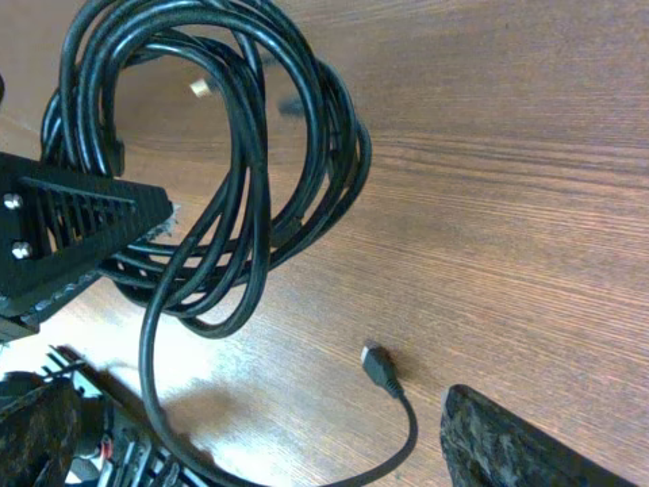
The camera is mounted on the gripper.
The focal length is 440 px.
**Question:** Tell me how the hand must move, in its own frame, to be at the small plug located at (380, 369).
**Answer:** right: 0.089 metres, down: 0.160 metres, forward: 0.197 metres

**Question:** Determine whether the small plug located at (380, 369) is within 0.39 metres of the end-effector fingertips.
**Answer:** yes

